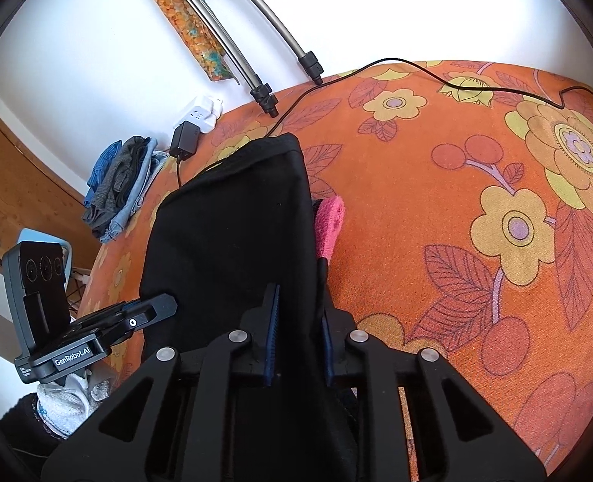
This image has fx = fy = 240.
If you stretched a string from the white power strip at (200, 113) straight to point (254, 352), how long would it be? Approx. 16.9 inches.
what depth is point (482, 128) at Approx. 5.5 inches.
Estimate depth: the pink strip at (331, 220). Approx. 5.4 inches.
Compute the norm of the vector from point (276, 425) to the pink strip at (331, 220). Approx. 4.9 inches.
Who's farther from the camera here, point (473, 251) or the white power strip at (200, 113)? The white power strip at (200, 113).
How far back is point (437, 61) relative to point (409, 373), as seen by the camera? Approx. 5.7 inches.
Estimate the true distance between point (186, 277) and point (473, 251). Approx. 7.8 inches.
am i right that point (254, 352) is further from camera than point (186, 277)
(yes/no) No.
